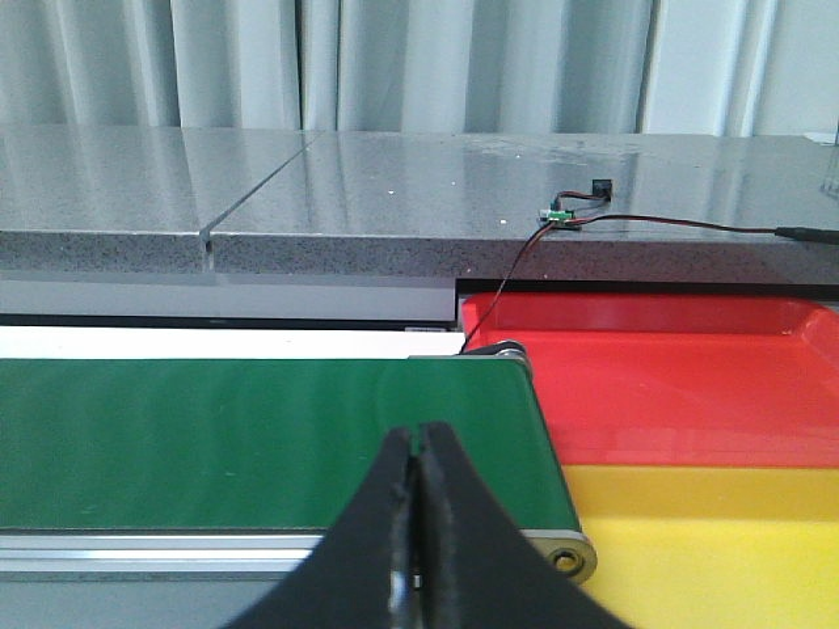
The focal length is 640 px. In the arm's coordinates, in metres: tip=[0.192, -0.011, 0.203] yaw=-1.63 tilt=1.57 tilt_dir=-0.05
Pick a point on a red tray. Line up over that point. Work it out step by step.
Red tray: pixel (648, 379)
Going straight down, the gripper lands: below the picture
Error right in the picture ≈ 0.173 m
Error up in the picture ≈ 0.369 m
Picture right, in the arm's axes = (cos(yaw), sin(yaw)) = (cos(-1.63), sin(-1.63)) = (-0.059, -0.998)
Picture up, in the arm's axes = (-sin(yaw), cos(yaw)) = (0.998, -0.059)
Move = error right · picture right + error up · picture up = 0.173 · (-0.059, -0.998) + 0.369 · (0.998, -0.059) = (0.358, -0.194) m
New position = tip + move = (0.192, -0.011) + (0.358, -0.194) = (0.550, -0.205) m
Length of the move = √(0.358² + (-0.194)²) = 0.407 m
Already lined up (within 0.02 m)? 0.407 ≥ 0.02, so no
